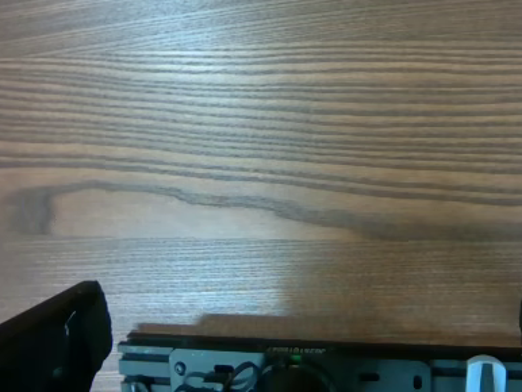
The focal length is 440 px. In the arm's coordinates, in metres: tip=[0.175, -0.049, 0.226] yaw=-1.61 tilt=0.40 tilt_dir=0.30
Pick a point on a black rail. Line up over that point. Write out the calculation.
Black rail: pixel (430, 350)
Going straight down, the gripper lands at: (366, 171)
Gap right in the picture: about 0.051 m
Gap up in the picture: about -0.134 m
Picture right, in the arm's axes = (cos(yaw), sin(yaw)) = (cos(-1.61), sin(-1.61)) = (-0.039, -0.999)
Picture up, in the arm's axes = (-sin(yaw), cos(yaw)) = (0.999, -0.039)
Move = gap right * picture right + gap up * picture up = 0.051 * (-0.039, -0.999) + (-0.134) * (0.999, -0.039) = (-0.136, -0.046) m
Goal = tip + move = (0.175, -0.049) + (-0.136, -0.046) = (0.039, -0.095) m
Length of the move = sqrt((-0.136)^2 + (-0.046)^2) = 0.144 m
Lined up to begin with (within 0.02 m)? 0.144 >= 0.02, so no
